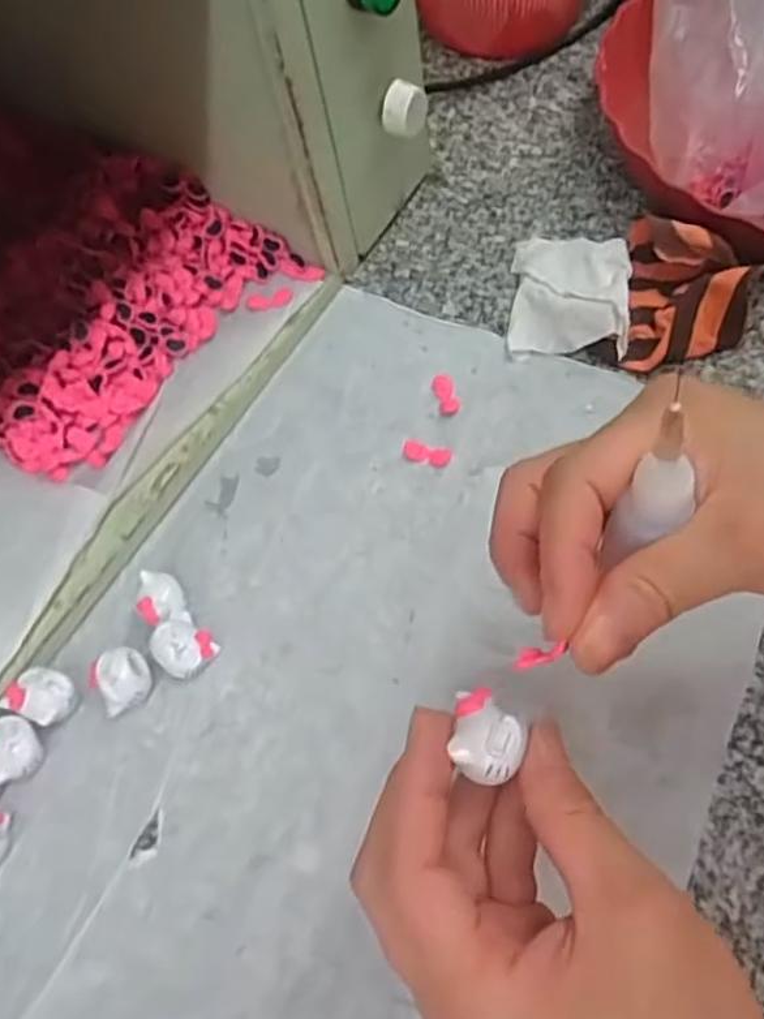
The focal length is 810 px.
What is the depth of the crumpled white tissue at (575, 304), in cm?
44.5
